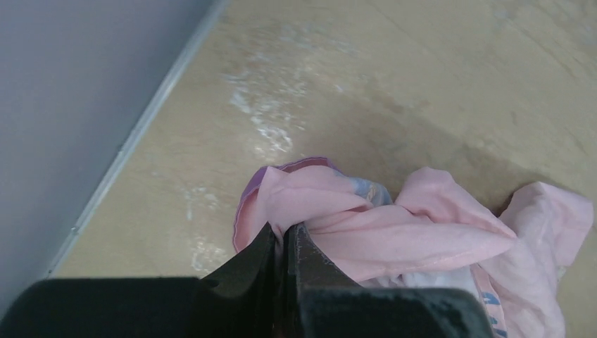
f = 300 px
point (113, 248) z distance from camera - 29.2cm.
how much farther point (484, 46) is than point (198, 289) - 24.2cm.
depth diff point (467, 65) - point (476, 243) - 11.6cm.
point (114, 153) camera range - 28.9cm.
